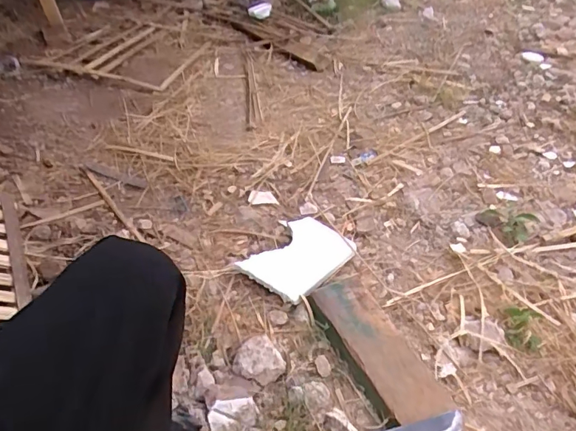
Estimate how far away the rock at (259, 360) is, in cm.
86.1
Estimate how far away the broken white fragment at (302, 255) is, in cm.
107.0
